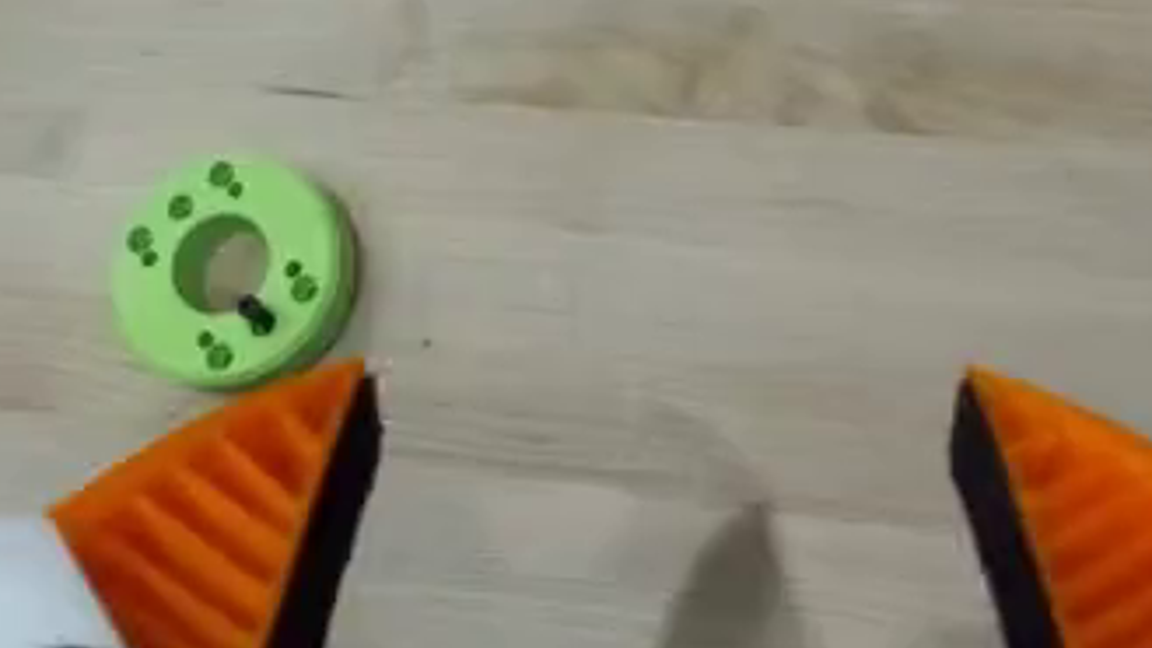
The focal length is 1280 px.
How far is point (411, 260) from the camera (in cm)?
46.9
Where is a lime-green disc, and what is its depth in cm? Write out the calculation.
Position in the image: (239, 345)
Edge pixels: (113, 273), (355, 273)
Size in pixels = 355 - 113 = 242 px
True size ≈ 9.1 cm
Distance = focal length * true size / size in pixels = 1280 * 9.1 / 242 = 48.1 cm
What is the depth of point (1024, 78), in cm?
44.6
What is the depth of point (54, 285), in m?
0.492
